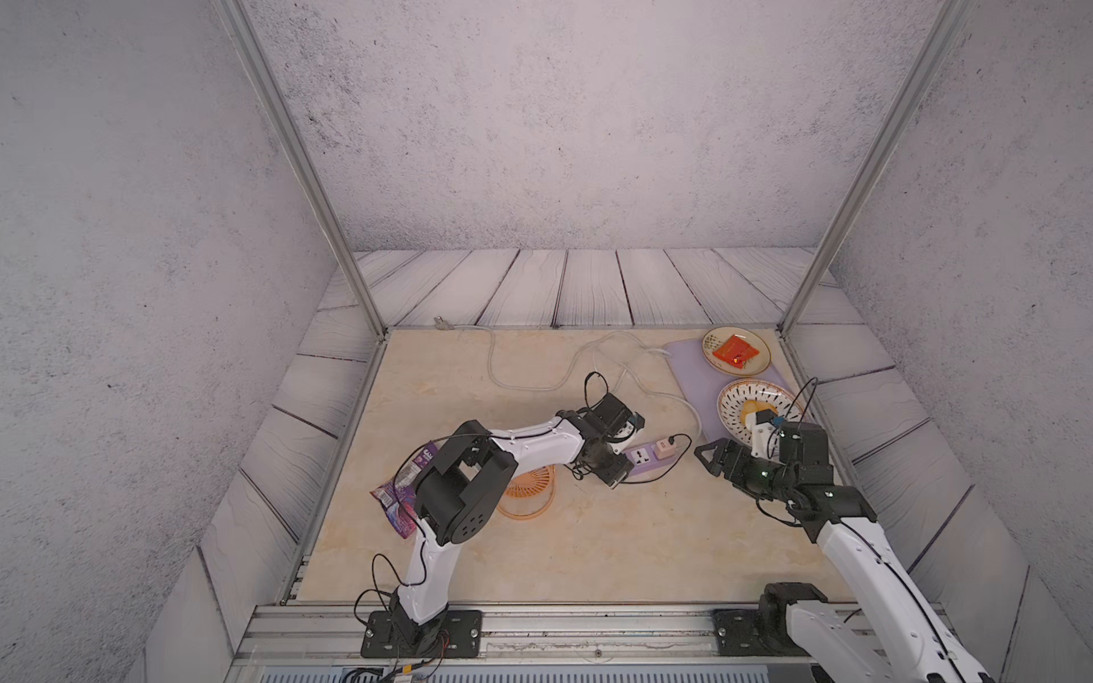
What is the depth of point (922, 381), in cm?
81.1
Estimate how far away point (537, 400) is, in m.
1.073
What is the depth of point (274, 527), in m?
0.824
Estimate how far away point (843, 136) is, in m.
0.877
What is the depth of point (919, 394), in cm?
81.8
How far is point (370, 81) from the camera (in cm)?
80.2
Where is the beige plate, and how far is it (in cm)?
(755, 365), 112.6 cm
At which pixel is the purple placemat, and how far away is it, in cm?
(701, 384), 109.3 cm
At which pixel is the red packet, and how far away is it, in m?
(736, 350), 1.143 m
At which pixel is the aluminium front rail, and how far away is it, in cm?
(515, 634), 75.7 cm
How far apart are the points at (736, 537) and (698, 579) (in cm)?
12.0
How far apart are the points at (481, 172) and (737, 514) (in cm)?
90.4
